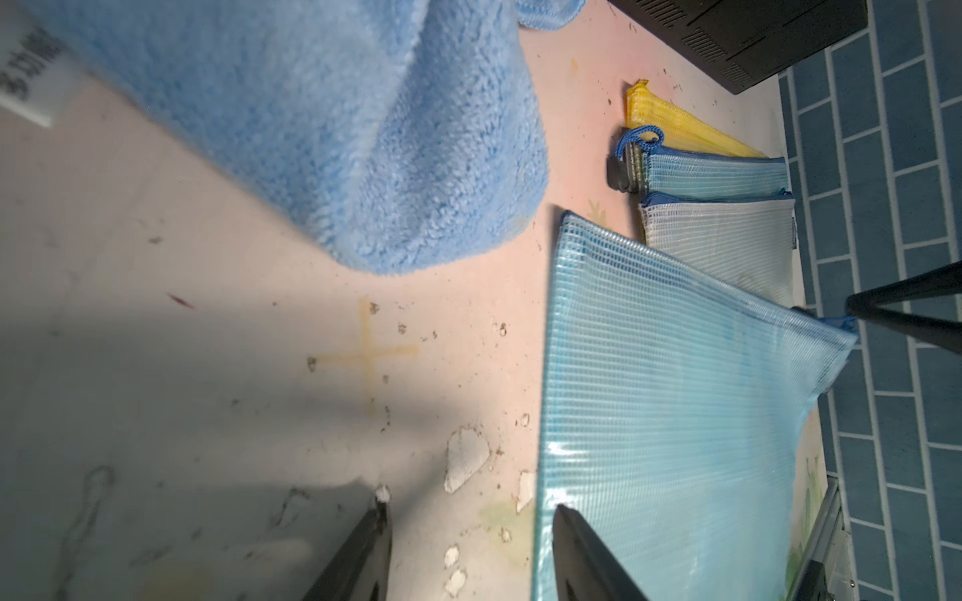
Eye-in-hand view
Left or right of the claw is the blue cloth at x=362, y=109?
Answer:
left
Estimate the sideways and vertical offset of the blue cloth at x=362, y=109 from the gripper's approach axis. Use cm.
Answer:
2.5 cm left and 9.4 cm up
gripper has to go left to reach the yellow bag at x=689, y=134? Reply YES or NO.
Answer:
NO
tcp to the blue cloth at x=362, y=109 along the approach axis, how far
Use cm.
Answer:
2.8 cm
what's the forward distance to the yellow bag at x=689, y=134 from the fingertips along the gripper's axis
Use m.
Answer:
0.214 m
